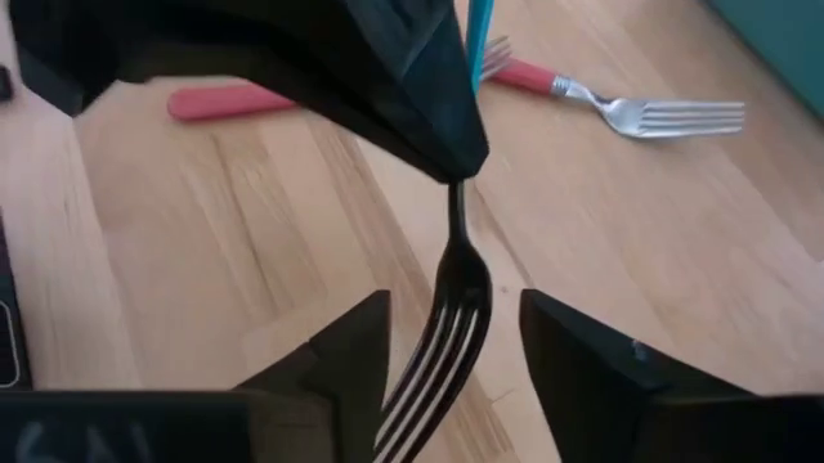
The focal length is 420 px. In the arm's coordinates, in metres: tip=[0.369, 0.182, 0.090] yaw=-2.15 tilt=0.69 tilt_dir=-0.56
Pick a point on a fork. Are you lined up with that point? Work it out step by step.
Fork: pixel (639, 117)
Where the gripper would land if lowered vertically: (454, 304)
Error right in the picture ≈ 0.116 m
Error up in the picture ≈ 0.121 m
Picture right, in the arm's axes = (cos(yaw), sin(yaw)) = (cos(-2.15), sin(-2.15)) = (-0.547, -0.837)
Picture up, in the arm's axes = (-sin(yaw), cos(yaw)) = (0.837, -0.547)
Move = error right · picture right + error up · picture up = 0.116 · (-0.547, -0.837) + 0.121 · (0.837, -0.547) = (0.038, -0.163) m
Goal = tip + move = (0.369, 0.182) + (0.038, -0.163) = (0.407, 0.019) m
Length of the move = √(0.038² + (-0.163)²) = 0.167 m
Lined up (within 0.02 m)? 0.167 ≥ 0.02, so no
